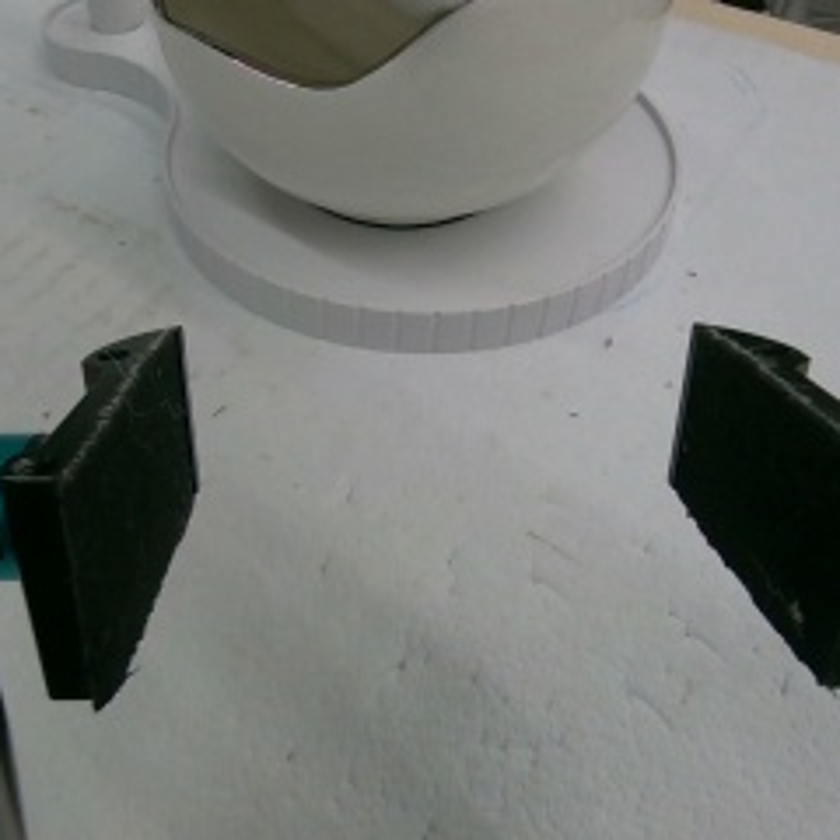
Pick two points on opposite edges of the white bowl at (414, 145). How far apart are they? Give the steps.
True span ≈ 10.5 cm
Edge pixels: (197, 112), (621, 112)
Span in the image = 621 - 197 = 424 px
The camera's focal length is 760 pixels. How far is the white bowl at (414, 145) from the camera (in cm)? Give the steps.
Depth = focal length * true span / span in the image = 760 * 10.5 / 424 = 18.8 cm
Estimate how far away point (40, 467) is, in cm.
7.5
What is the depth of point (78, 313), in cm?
21.8
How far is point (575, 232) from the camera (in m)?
0.223
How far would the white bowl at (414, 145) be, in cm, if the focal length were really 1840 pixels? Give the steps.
Depth = focal length * true span / span in the image = 1840 * 10.5 / 424 = 45.6 cm
